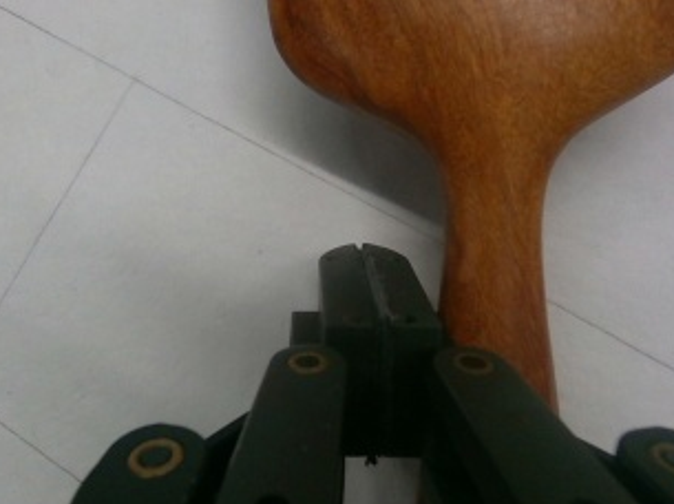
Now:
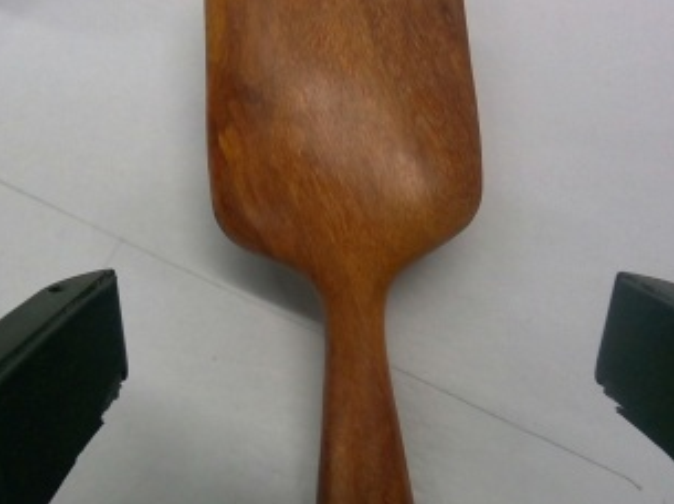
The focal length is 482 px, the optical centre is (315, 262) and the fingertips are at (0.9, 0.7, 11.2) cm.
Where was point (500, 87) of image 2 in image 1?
out of view
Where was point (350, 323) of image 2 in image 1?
[493, 211]
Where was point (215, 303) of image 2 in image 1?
[264, 175]
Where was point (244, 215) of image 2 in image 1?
[324, 34]
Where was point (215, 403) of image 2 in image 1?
[259, 311]
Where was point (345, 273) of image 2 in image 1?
[493, 129]
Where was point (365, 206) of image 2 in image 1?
[539, 12]
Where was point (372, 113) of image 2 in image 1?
out of view
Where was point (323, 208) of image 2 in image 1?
[464, 16]
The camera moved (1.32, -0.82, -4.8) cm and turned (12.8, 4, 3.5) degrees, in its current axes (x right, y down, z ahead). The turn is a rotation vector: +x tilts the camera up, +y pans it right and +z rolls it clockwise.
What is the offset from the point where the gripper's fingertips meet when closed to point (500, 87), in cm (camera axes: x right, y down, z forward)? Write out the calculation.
Same point in image 1: out of view, so can't triangulate
Depth ≈ 18.9 cm
Right of the camera = (x − centre x) × depth ÷ focal length = (500 − 315) × 18.9 ÷ 482 = 7.3 cm
Down from the camera = (y − centre y) × depth ÷ focal length = (87 − 262) × 18.9 ÷ 482 = -6.9 cm
Offset = (right, down, depth) − fingertips = (7.3, -6.9, 18.9) − (0.9, 0.7, 11.2) = (6.4, -7.6, 7.7) cm
Would closing now pinch that exact spot? no
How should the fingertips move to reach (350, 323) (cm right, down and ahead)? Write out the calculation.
Same point in image 1: (493, 211)
Lens distortion: small
Without the rotation = (493, 211) rotated by (-12.8, -4, -3.5) degrees = (455, 309)
Shift in x = 455 − 350 = 105 px
Pixels from centre = 455 − 315 = 140 px
Depth = (focal length × move right − pixels from centre × move ahead) ÷ shift = (482 × 1.32 − 140 × (-4.8)) ÷ 105 = (636.24 − (-672)) ÷ 105 = 1308.24 ÷ 105 = 12.5 cm
Right of the camera = (x − centre x) × depth ÷ focal length = (350 − 315) × 12.5 ÷ 482 = 0.9 cm
Down from the camera = (y − centre y) × depth ÷ focal length = (323 − 262) × 12.5 ÷ 482 = 1.6 cm
Offset = (right, down, depth) − fingertips = (0.9, 1.6, 12.5) − (0.9, 0.7, 11.2) = (0.0, 0.9, 1.3) cm
Would closing now pinch that exact spot? maybe
